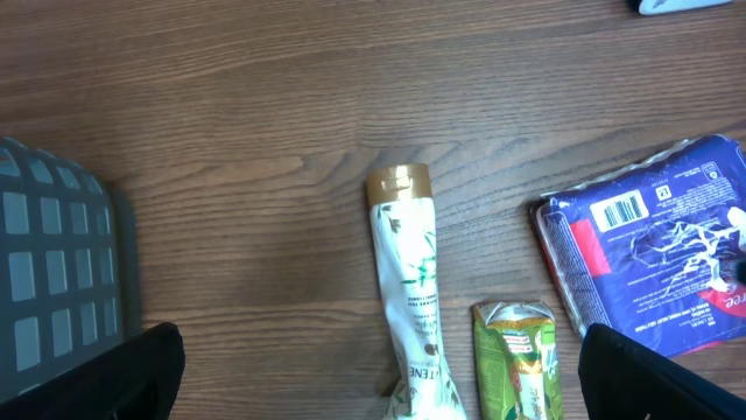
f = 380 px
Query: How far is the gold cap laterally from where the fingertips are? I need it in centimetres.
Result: Right 1.7 cm.
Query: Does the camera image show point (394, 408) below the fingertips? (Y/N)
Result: Y.
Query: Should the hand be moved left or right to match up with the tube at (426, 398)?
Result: Right.
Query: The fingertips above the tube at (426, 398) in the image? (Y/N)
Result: Y.
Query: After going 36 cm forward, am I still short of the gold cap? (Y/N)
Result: N.
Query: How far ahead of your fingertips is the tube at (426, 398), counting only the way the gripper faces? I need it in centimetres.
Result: 9.8 cm.
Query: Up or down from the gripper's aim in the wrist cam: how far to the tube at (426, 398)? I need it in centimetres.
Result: Down 14.7 cm.
